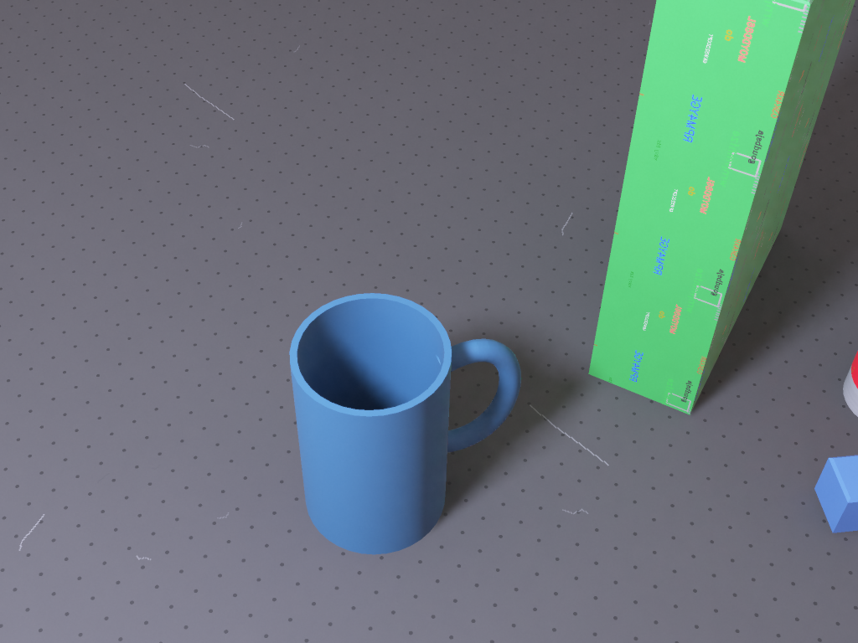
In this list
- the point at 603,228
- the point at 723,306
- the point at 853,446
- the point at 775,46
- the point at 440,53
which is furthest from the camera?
the point at 440,53

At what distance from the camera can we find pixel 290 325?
62.2cm

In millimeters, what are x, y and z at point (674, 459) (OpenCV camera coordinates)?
(118, 66, 567)

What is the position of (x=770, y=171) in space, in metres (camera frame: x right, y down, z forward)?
(0.145, -0.064, 0.499)

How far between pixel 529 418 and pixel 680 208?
13.9 cm

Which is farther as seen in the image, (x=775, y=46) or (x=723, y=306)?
(x=723, y=306)

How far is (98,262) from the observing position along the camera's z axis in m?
0.65

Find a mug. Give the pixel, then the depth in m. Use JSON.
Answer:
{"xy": [391, 450], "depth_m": 0.473}

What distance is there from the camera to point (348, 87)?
760 mm

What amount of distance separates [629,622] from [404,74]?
0.41 metres

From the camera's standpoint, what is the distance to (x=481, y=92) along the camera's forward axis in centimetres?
75.8

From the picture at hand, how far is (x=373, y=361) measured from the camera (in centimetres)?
52.6

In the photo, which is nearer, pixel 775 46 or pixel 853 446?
pixel 775 46

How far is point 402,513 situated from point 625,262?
152 millimetres

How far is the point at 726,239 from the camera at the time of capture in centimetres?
49.8

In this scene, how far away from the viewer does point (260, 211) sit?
0.68 m

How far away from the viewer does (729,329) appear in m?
0.61

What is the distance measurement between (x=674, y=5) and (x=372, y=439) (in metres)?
0.20
